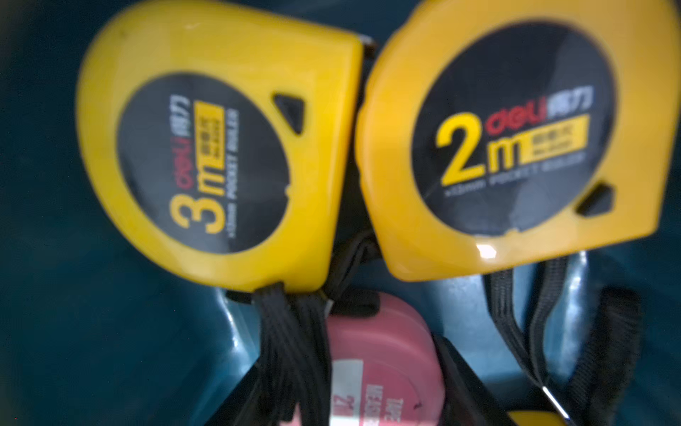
What's nearer the camera in this picture, the point at (86, 157) or the point at (404, 363)?
[1] the point at (404, 363)
[2] the point at (86, 157)
2
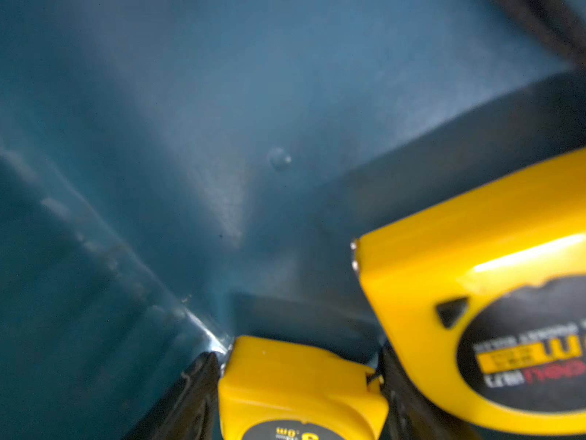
What's nearer the camera in this picture, the small yellow tape measure @ (301, 392) or the point at (487, 250)?
[1] the small yellow tape measure @ (301, 392)
[2] the point at (487, 250)
2
